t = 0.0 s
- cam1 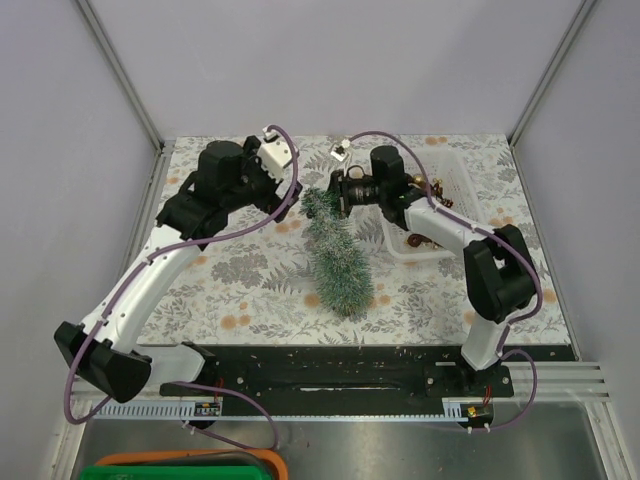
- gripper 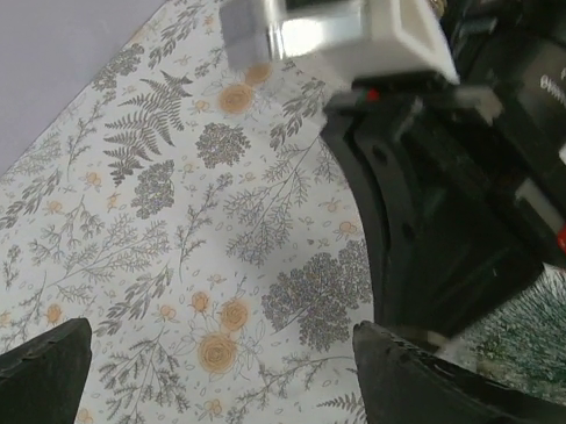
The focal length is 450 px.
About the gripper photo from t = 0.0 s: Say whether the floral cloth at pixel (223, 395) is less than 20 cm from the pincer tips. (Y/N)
N.
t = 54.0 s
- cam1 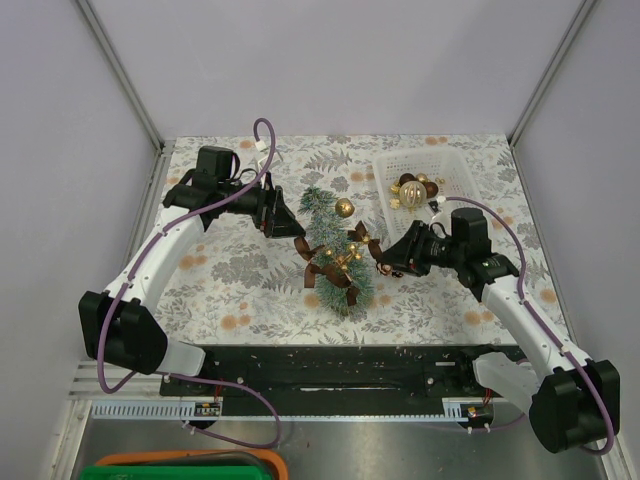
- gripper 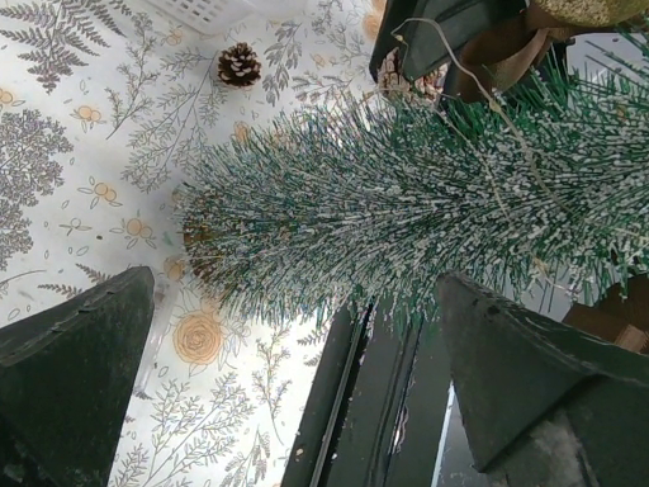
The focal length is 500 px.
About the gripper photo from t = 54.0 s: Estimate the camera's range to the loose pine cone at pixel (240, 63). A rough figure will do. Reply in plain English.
42 cm.
